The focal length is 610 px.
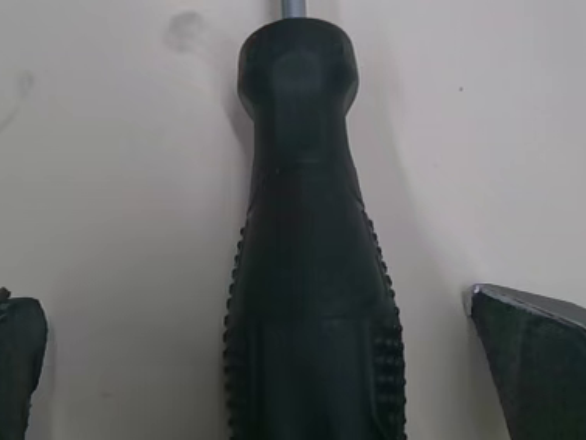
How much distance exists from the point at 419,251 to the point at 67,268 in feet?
0.190

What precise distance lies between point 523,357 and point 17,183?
0.085 metres

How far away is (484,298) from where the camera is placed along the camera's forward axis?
94mm

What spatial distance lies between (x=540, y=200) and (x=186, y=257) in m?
0.059

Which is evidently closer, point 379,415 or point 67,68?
point 379,415

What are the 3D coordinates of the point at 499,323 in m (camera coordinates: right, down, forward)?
(0.030, 0.015, 0.091)

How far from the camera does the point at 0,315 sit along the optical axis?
0.254 ft

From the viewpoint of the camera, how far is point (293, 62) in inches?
3.68

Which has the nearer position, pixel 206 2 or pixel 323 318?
pixel 323 318

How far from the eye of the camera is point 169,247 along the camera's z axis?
99 millimetres

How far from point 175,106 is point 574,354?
0.073 m

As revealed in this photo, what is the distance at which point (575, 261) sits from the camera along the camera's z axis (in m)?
0.101

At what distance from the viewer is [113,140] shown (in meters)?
0.106

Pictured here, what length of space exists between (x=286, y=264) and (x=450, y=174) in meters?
0.039

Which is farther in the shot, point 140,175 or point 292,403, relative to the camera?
point 140,175

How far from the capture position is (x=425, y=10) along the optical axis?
11.5 centimetres

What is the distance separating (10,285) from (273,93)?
0.053 meters

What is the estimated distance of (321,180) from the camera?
0.086 meters

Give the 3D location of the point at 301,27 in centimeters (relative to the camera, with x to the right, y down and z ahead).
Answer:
(0.1, -3.0, 9.6)

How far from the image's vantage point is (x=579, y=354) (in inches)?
2.88

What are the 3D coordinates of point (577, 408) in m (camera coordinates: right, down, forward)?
(0.033, 0.022, 0.073)
